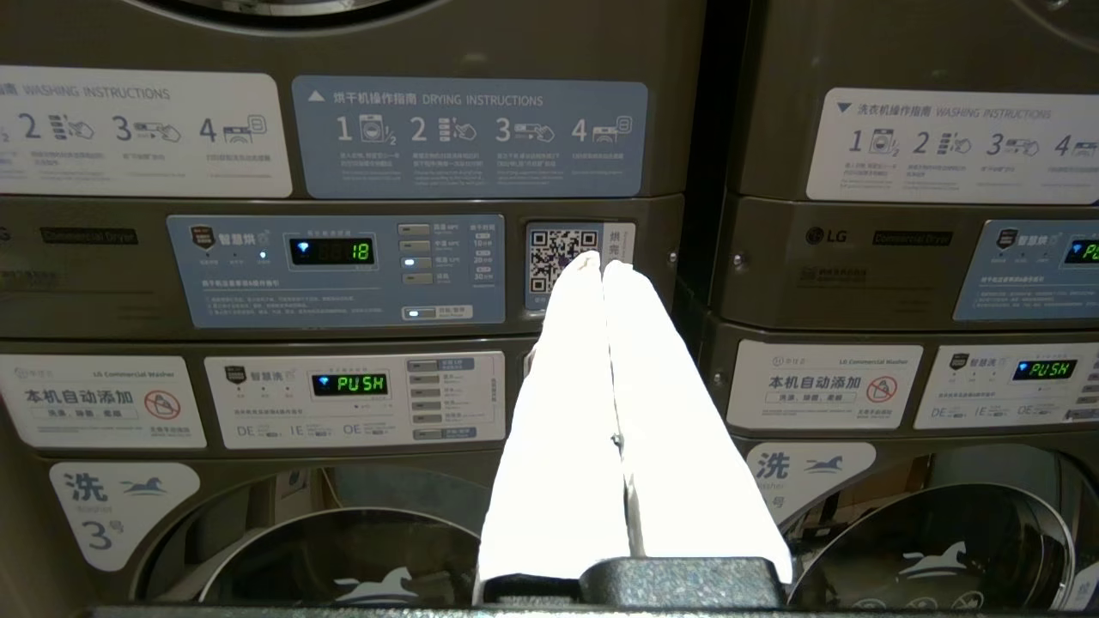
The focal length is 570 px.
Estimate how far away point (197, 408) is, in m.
0.535
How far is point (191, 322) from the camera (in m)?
0.496
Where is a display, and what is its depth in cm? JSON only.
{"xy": [314, 251], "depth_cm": 47.7}
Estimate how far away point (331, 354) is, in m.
0.519
